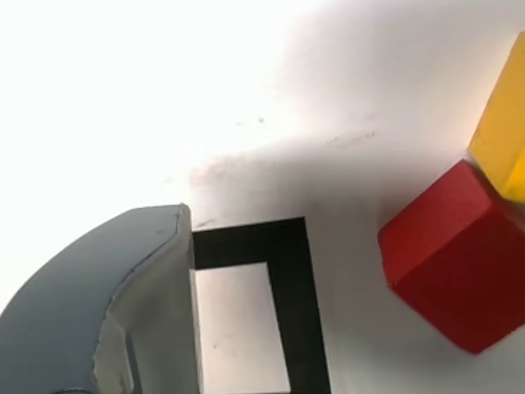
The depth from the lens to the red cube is 16.8 centimeters.
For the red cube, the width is 5.4 centimeters.
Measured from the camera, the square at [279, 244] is 22.2 centimeters away.
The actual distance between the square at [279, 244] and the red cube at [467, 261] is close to 7.2 centimeters.
